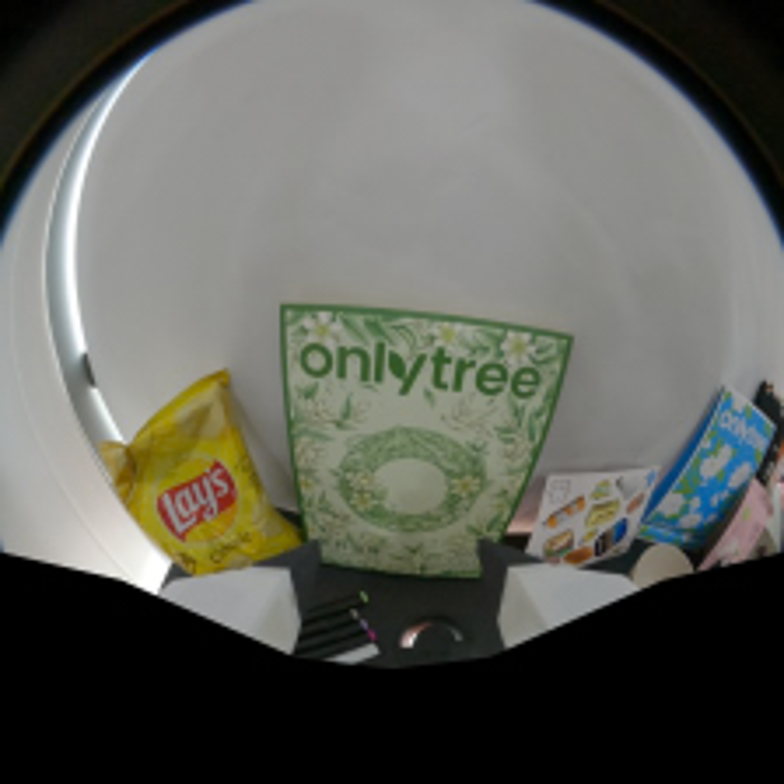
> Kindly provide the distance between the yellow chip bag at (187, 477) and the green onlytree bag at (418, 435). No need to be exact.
Best guess: 21 cm.
